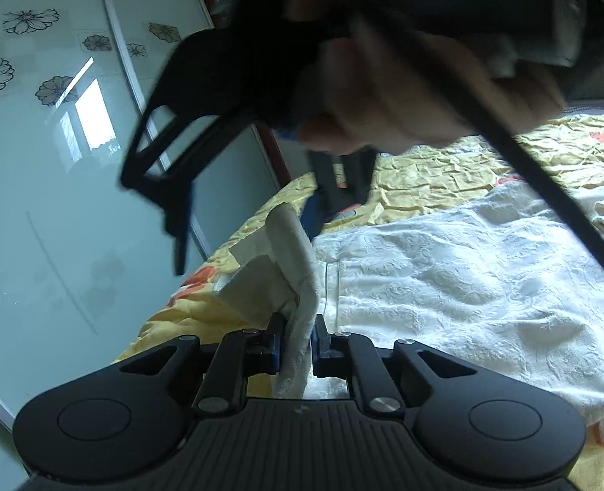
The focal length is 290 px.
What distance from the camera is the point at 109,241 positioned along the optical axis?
0.609 meters

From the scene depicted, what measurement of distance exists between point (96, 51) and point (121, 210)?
1.777ft

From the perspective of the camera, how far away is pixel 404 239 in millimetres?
262

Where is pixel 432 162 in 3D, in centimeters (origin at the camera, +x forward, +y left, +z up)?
(52.5, -25.9, 16.5)

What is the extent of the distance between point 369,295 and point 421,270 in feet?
0.158

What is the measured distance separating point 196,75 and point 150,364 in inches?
4.23

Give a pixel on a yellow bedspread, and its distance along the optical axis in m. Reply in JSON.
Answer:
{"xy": [441, 181], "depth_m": 0.417}

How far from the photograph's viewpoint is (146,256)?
2.342 ft

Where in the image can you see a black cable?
(539, 185)

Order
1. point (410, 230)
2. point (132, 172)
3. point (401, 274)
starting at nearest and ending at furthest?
1. point (132, 172)
2. point (401, 274)
3. point (410, 230)

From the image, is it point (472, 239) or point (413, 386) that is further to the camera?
point (472, 239)

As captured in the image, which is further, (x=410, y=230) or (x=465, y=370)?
(x=410, y=230)

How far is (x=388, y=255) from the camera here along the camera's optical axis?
0.254 metres

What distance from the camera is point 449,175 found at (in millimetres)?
428

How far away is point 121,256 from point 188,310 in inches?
18.66

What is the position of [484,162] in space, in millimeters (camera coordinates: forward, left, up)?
(432, -324, 149)

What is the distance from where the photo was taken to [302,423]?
55mm

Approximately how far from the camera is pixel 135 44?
754 millimetres

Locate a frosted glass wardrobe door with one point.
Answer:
(61, 185)

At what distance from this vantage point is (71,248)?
508 millimetres
